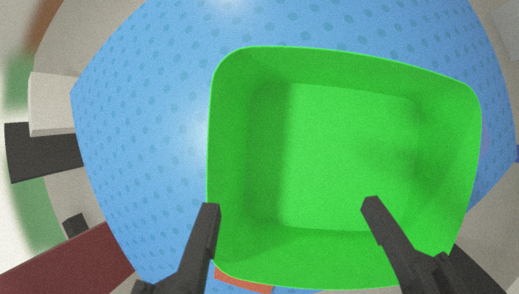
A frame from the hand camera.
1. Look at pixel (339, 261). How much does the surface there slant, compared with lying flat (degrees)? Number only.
90
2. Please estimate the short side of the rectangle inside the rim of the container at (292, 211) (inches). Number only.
11.5
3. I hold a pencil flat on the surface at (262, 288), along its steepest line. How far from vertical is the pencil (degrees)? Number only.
90
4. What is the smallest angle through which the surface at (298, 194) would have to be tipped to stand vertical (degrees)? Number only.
90
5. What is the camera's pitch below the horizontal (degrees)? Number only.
77
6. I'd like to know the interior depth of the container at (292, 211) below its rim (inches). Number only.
6.9
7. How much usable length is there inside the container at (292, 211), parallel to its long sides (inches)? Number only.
14.4
